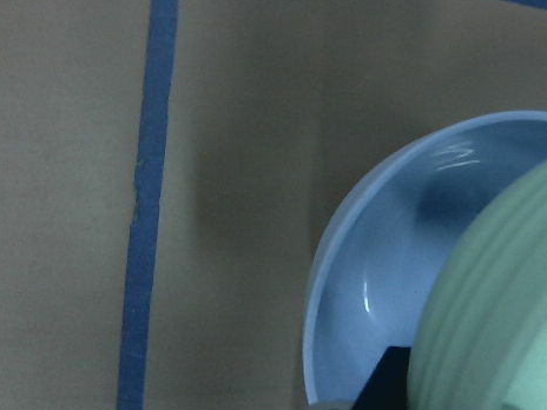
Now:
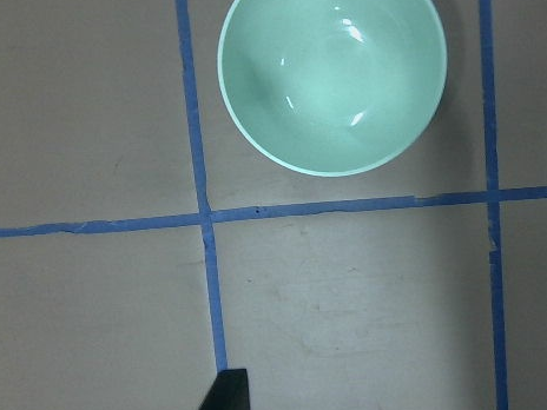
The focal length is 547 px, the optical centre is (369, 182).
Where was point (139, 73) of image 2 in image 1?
[30, 212]
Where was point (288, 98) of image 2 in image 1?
[350, 310]
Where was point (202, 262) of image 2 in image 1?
out of view
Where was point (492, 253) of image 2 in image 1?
out of view
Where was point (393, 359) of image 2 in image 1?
out of view
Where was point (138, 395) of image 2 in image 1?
out of view
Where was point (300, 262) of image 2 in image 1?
out of view
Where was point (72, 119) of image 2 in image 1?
out of view
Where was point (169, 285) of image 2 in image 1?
out of view
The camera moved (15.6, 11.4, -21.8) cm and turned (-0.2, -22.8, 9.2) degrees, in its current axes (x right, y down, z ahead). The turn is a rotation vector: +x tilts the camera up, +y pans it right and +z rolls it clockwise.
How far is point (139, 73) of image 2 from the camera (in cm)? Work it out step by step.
Same point in image 1: (30, 212)
Lens distortion: small
With the camera's turn undone = (30, 212) rotated by (0.2, 22.8, -9.2) degrees = (289, 236)
Parallax in y = 236 - 73 = 163 px
Pixels from centre = 236 - 182 = 54 px
Depth = (focal length * move down - pixels from centre * move ahead) / parallax = (547 * 11.4 - 54 * (-21.8)) / 163 = (6235.8 - (-1177.2)) / 163 = 7413 / 163 = 45.5 cm
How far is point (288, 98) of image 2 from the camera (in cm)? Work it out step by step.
Same point in image 1: (350, 310)
Lens distortion: small
With the camera's turn undone = (350, 310) rotated by (0.2, 22.8, -9.2) degrees = (599, 301)
Parallax in x = 599 - 288 = 311 px
Pixels from centre = 599 - 369 = 230 px
Depth = (focal length * move right - pixels from centre * move ahead) / parallax = (547 * 15.6 - 230 * (-21.8)) / 311 = (8533.2 - (-5014)) / 311 = 13547.2 / 311 = 43.6 cm
